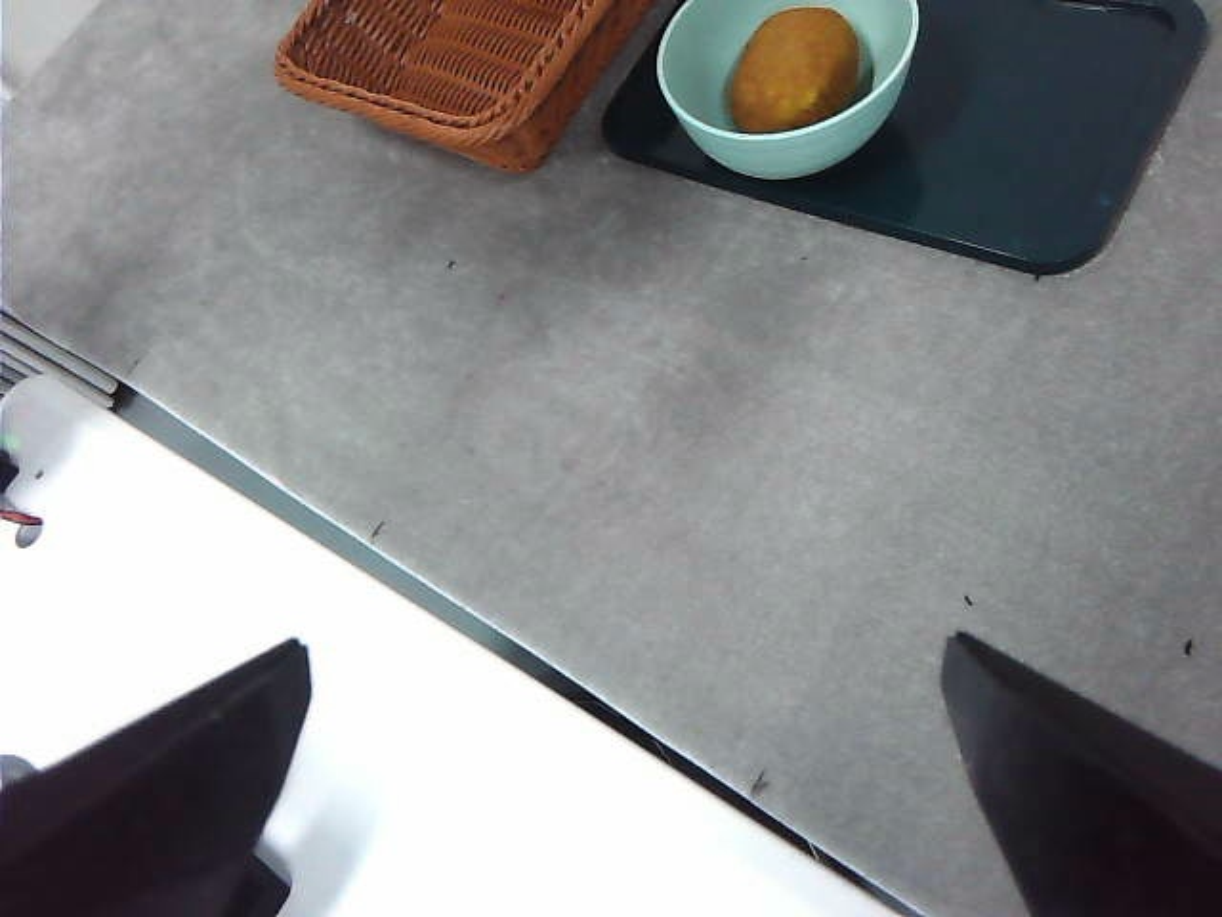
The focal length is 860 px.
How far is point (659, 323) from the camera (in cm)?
42.7
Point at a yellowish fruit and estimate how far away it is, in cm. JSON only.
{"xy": [793, 71], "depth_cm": 40.5}
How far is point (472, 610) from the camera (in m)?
0.394
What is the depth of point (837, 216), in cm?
42.1
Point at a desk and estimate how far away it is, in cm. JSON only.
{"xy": [631, 440], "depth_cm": 40.5}
